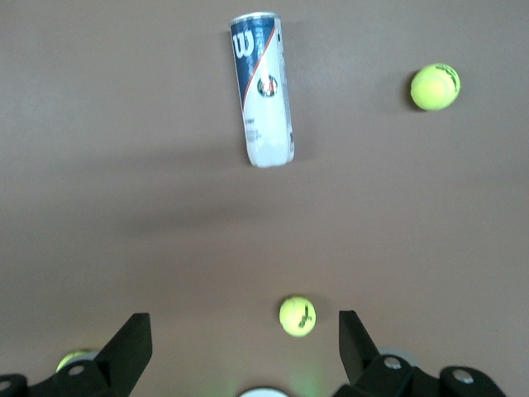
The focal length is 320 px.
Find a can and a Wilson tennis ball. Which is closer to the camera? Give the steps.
Can: at (256, 31), depth ~ 42.5 cm
Wilson tennis ball: at (436, 86), depth ~ 46.8 cm
Comparison: 42.5 < 46.8
Closer to the camera: can
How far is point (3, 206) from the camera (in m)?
0.58
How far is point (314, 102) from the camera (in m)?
0.52
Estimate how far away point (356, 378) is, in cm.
12.0
